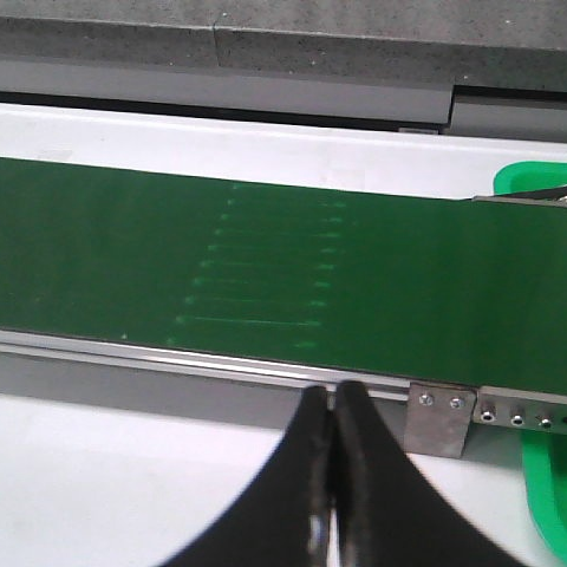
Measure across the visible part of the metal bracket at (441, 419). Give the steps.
Physical size ≈ 3.3 cm
Edge pixels: (407, 416), (469, 423)
Size in the image = √((469 - 407)² + (423 - 416)²) = 62 px
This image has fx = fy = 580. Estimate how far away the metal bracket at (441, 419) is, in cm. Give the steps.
Distance = focal length × physical size / size in the image = 580 × 3.3 / 62 = 30.9 cm
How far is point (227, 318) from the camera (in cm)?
32.2
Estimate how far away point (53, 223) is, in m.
0.374
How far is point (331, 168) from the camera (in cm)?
53.3
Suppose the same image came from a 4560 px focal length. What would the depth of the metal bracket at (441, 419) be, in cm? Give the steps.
Distance = focal length × physical size / size in the image = 4560 × 3.3 / 62 = 242.7 cm
